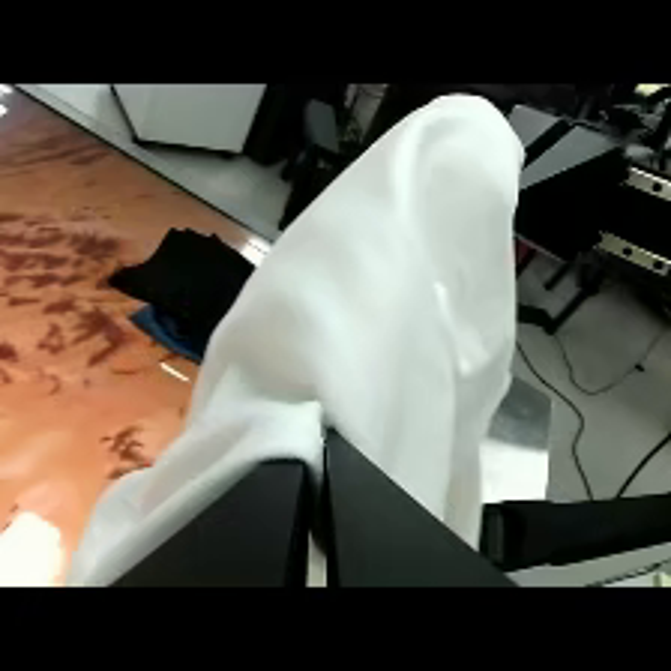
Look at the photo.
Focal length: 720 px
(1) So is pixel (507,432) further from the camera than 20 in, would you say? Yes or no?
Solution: yes
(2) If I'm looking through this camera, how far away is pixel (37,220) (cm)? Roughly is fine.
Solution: 96 cm
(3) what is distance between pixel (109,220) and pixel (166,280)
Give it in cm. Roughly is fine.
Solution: 15 cm
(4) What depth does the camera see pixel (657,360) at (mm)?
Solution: 3059 mm
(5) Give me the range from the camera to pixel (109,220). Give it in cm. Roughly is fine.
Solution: 102 cm
